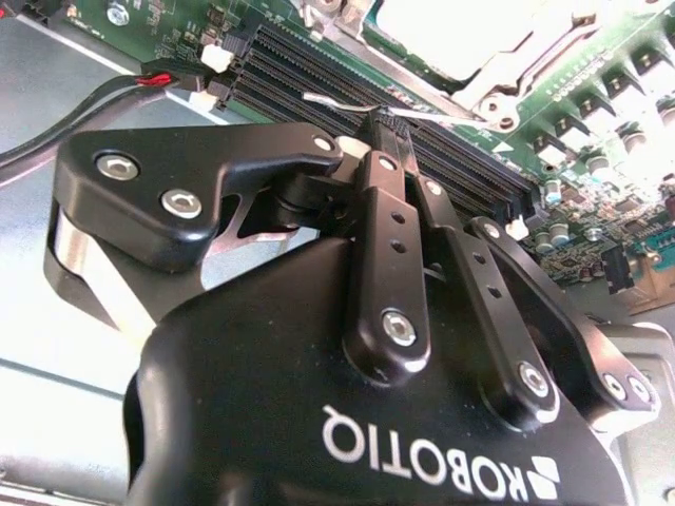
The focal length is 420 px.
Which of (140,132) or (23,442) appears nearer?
(140,132)

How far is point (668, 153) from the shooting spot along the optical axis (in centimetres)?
16.1

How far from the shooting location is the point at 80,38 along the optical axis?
162mm

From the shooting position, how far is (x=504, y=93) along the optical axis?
147mm

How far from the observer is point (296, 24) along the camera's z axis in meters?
0.145

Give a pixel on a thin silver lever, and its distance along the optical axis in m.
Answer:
(323, 99), 0.166 m

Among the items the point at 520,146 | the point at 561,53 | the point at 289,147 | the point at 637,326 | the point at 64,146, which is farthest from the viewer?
the point at 637,326

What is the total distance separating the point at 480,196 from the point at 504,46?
0.076 m

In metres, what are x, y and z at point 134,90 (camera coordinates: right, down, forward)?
(-0.066, -0.053, 0.137)

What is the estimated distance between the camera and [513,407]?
0.205 ft

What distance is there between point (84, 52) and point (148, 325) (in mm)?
151

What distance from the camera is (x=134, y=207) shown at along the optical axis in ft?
0.214

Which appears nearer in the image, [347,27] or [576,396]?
[576,396]

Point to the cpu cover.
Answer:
[506, 78]

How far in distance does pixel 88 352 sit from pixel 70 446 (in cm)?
2.5

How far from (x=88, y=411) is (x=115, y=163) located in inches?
3.17

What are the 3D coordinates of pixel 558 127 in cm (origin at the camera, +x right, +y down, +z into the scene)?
(8.4, -4.7, 15.8)

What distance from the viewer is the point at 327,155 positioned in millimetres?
103

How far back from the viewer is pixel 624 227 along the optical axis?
0.649ft
